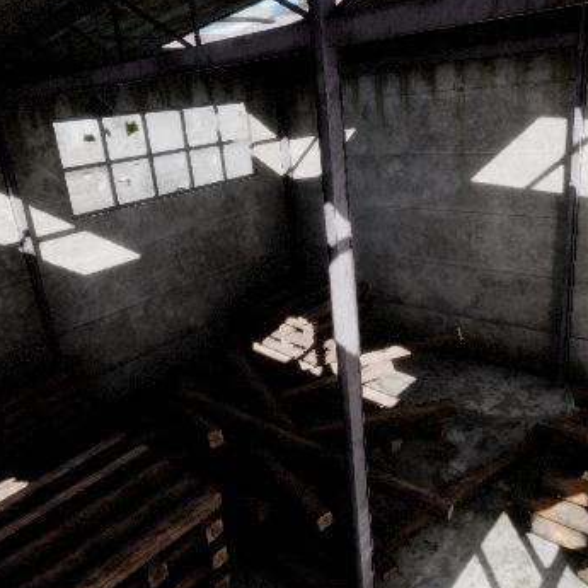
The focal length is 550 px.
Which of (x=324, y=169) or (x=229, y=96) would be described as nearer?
(x=324, y=169)

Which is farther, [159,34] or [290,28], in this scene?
[159,34]

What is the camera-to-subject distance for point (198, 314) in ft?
47.8

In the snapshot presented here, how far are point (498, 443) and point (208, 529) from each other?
637 cm

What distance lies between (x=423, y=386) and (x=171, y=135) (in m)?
22.1

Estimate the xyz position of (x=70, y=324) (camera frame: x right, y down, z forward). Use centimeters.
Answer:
(-489, 65, 1193)

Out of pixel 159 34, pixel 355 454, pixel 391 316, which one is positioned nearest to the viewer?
pixel 355 454

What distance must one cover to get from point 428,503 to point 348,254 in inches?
173

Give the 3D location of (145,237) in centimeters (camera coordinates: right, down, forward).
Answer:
(-354, -137, 1296)

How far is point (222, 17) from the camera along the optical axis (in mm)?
9307

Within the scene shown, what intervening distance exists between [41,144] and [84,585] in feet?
27.2

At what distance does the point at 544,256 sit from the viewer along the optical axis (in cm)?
1198

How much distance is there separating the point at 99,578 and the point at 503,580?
219 inches

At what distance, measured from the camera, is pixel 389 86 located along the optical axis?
13.1m

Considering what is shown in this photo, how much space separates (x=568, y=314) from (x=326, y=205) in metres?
8.84

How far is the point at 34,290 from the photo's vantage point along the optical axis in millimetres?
11210

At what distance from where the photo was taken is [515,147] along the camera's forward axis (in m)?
11.6

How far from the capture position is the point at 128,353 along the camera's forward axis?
43.1 ft

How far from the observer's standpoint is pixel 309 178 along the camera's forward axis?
15.7m

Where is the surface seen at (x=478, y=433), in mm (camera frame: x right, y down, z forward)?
(3736, 2817, 11181)

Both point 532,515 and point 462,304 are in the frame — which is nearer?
point 532,515

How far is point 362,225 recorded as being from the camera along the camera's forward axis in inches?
590

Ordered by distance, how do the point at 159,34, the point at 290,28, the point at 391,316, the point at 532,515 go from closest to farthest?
the point at 290,28
the point at 532,515
the point at 159,34
the point at 391,316
